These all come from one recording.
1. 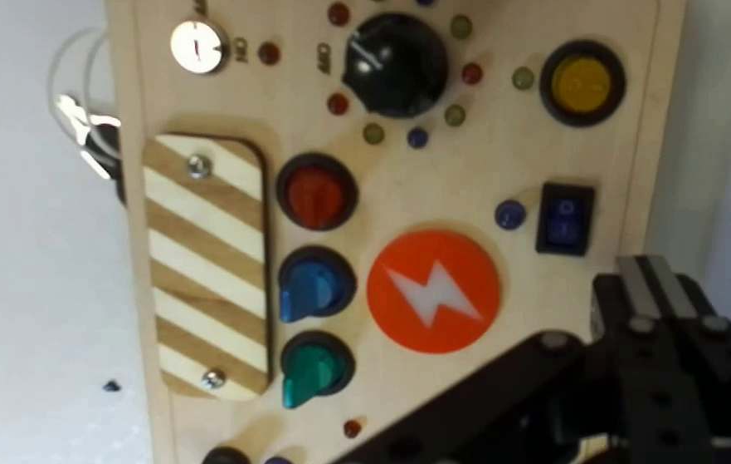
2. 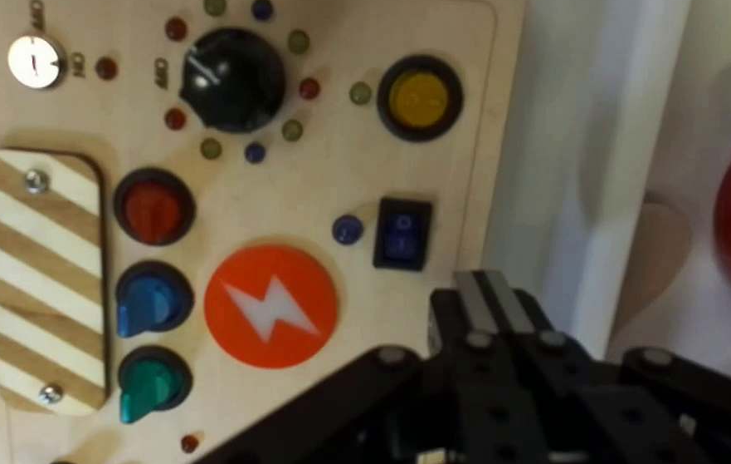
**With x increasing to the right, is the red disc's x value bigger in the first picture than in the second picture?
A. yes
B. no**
A

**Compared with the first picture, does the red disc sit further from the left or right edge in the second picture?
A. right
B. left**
A

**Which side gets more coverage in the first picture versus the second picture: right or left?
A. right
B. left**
B

